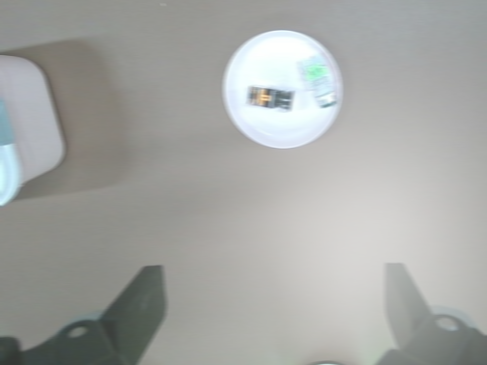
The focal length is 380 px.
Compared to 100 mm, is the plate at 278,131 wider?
yes

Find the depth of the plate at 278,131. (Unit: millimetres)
approx. 610 mm

